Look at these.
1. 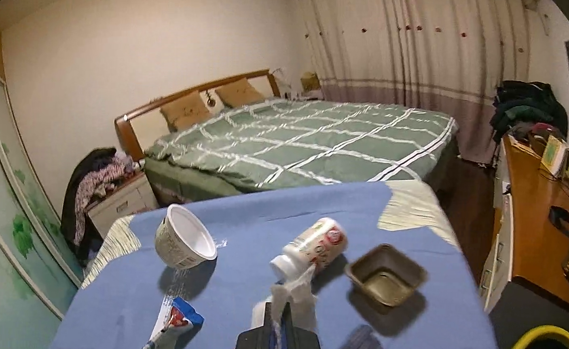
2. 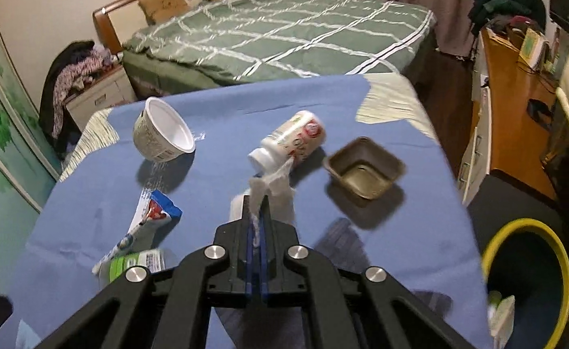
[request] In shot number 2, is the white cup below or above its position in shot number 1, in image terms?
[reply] above
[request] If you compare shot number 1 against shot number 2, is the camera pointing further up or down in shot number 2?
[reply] down
